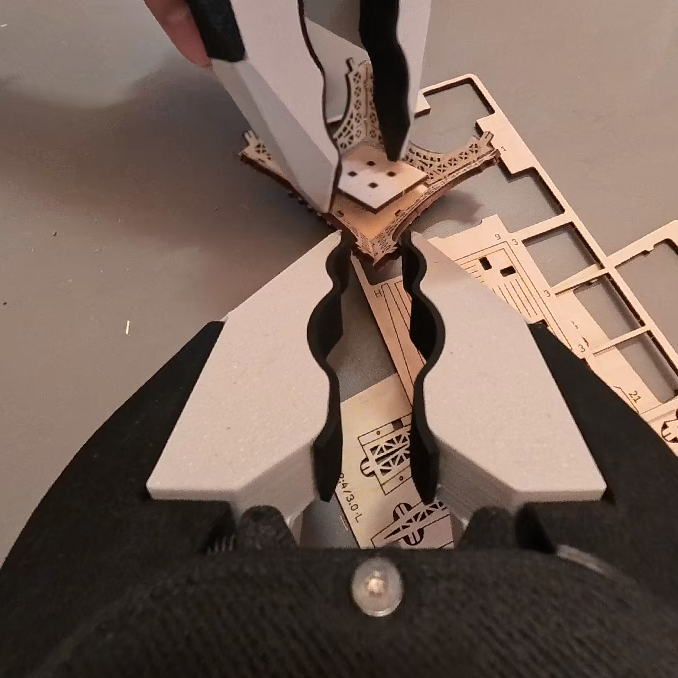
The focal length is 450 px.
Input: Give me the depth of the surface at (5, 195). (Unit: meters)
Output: 0.203 m
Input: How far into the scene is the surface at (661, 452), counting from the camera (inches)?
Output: 2.7 in
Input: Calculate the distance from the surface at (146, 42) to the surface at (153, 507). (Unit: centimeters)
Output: 24.9 cm
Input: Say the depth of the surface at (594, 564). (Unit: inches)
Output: 2.3 in
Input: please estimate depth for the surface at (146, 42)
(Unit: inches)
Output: 8.8 in
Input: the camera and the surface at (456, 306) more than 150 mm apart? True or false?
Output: false
